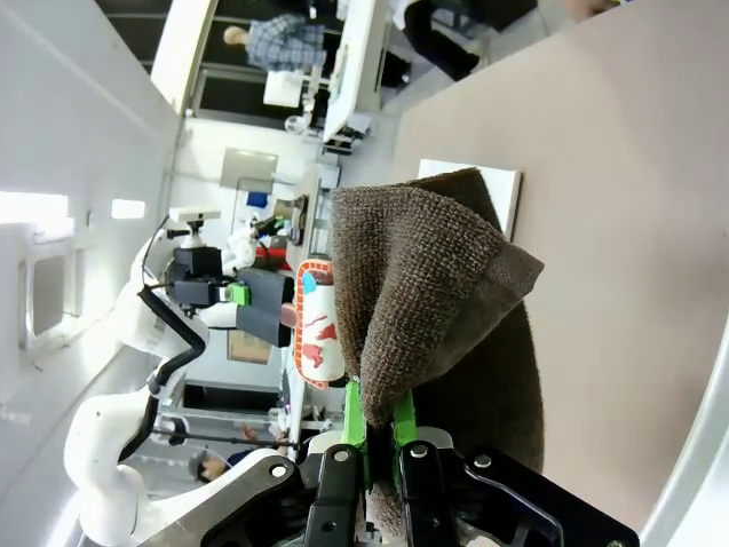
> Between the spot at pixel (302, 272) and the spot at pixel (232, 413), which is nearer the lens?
spot at pixel (302, 272)
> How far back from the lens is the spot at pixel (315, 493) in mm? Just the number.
95
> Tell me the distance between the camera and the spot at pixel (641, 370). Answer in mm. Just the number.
250
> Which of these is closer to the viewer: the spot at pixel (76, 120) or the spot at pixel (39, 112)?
spot at pixel (39, 112)
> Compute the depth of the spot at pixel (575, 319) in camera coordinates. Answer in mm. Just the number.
329
